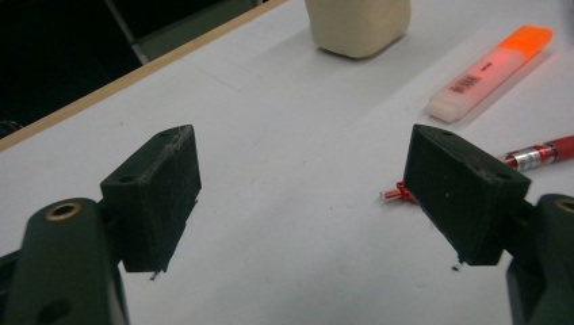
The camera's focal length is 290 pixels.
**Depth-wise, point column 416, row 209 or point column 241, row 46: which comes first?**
point column 416, row 209

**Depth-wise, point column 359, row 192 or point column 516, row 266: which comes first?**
point column 516, row 266

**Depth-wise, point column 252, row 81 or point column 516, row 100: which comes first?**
point column 516, row 100

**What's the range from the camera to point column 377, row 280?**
143 millimetres

